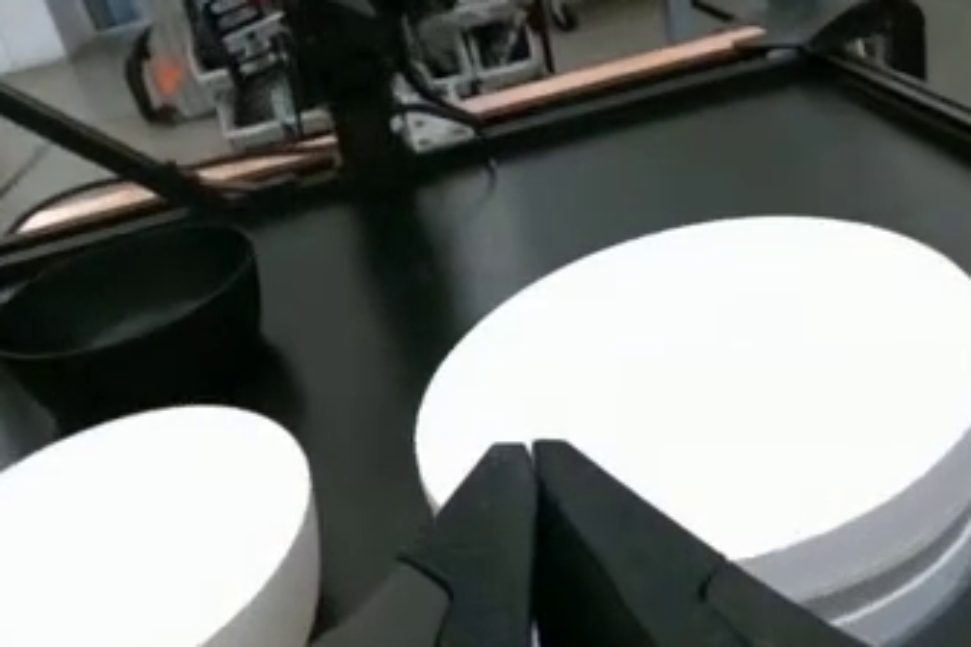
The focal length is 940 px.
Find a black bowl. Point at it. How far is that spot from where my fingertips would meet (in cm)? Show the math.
Where the fingertips would meet: at (524, 481), depth ≈ 10.9 cm
Black bowl: at (99, 301), depth ≈ 60.4 cm
Forward = object depth - fingertip depth = 60.4 - 10.9 = 49.5 cm
Right of the fingertips ≈ -22.6 cm
Down from the fingertips ≈ -3.2 cm
Total distance = sqrt(forward^2 + right^2 + down^2) = sqrt(49.5^2 + (-22.6)^2 + (-3.2)^2) = 54.5 cm
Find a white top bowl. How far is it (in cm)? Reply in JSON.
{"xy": [119, 561], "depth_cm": 39.4}
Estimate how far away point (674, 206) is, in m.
0.589
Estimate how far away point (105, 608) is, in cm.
37.9
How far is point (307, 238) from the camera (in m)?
0.694
